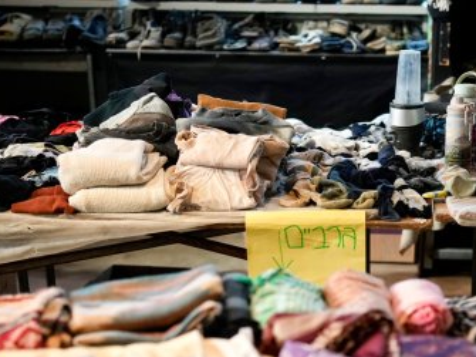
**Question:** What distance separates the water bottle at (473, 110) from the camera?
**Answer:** 3.19 m.

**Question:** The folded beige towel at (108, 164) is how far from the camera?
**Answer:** 3.02 m.

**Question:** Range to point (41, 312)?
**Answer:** 2.17 m.

